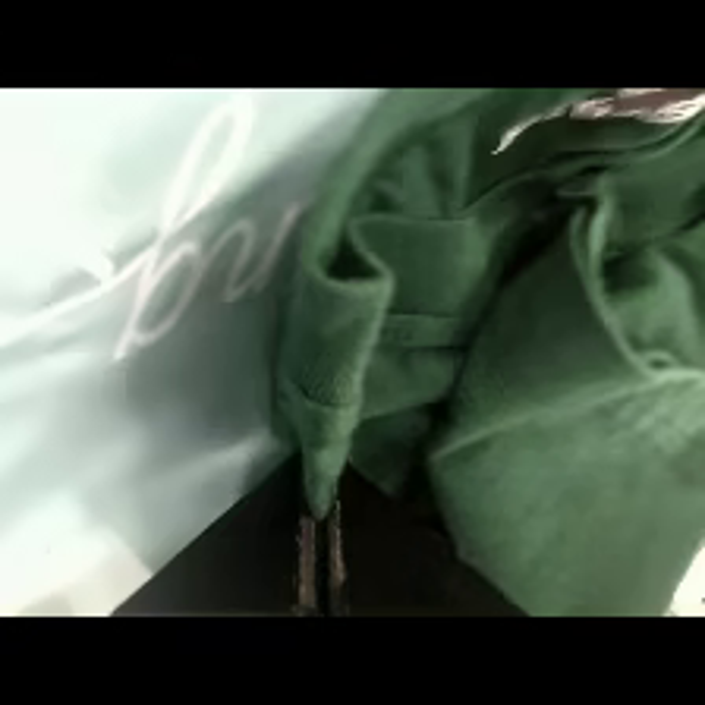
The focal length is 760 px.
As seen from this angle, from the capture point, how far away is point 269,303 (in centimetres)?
15.6

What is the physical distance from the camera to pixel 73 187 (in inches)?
4.34

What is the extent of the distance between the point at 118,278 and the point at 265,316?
3.9 cm

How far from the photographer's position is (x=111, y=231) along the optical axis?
119 millimetres

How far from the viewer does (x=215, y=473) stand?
17.1 cm

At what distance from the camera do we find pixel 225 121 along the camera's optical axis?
12.4cm

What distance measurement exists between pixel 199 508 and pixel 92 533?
28 mm

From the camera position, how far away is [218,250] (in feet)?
0.452

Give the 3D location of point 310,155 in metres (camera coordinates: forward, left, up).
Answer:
(0.143, 0.003, 0.040)

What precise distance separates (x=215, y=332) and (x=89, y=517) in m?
0.044

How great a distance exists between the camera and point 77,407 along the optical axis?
132 mm

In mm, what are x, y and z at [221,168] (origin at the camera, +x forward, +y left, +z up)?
(129, 18, 34)

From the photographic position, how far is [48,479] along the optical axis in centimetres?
13.5

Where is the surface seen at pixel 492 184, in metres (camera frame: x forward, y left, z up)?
(0.158, -0.034, 0.038)

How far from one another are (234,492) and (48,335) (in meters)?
0.074

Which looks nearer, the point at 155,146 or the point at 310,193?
the point at 155,146

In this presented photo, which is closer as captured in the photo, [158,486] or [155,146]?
[155,146]

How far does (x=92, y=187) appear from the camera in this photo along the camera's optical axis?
11.3 cm

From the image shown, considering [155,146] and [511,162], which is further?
[511,162]

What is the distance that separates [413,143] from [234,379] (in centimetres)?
6.0

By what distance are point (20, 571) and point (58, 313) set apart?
54 mm
